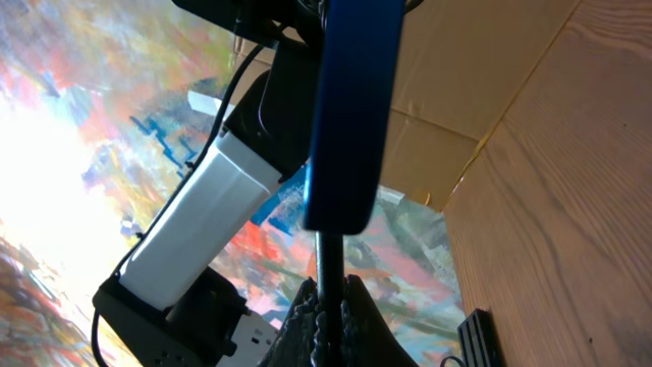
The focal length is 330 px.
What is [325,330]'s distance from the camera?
0.066 meters

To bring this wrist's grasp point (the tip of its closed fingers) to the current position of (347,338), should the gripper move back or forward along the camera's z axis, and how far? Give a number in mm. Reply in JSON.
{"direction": "back", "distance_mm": 31}

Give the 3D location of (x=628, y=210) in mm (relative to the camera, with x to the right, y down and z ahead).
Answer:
(326, 30, 350)

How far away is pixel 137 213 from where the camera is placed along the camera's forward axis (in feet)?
3.610

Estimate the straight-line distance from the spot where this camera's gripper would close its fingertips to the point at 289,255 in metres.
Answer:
0.981

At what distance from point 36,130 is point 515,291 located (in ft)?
4.288

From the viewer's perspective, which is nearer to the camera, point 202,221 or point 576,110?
point 202,221

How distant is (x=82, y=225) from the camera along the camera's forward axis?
3.905ft

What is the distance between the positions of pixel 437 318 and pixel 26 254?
5.290ft

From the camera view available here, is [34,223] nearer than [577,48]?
No

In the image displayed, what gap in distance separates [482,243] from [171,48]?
808 mm

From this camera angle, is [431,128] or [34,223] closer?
[431,128]

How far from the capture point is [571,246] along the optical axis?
406 millimetres

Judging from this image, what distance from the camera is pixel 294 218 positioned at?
97.2 centimetres

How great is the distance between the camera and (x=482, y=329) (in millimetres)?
491

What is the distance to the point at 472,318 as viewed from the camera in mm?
522

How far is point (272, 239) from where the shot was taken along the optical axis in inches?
40.53

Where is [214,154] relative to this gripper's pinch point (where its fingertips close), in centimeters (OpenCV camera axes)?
(-6.9, -5.3, 11.7)

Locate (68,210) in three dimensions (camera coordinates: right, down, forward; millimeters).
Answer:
(-901, 101, 1161)

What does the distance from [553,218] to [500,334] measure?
182 millimetres

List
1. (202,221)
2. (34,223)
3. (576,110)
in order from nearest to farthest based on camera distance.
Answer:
(202,221)
(576,110)
(34,223)

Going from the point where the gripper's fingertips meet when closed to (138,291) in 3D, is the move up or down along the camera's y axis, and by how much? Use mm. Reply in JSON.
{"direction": "down", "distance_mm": 57}

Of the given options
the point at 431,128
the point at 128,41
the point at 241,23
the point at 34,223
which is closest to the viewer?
the point at 241,23

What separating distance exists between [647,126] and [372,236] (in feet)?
2.137

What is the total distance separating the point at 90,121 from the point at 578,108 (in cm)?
114.6

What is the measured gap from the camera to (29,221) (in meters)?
1.231

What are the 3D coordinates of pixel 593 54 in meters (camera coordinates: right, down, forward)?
(0.403, -0.190, 0.488)
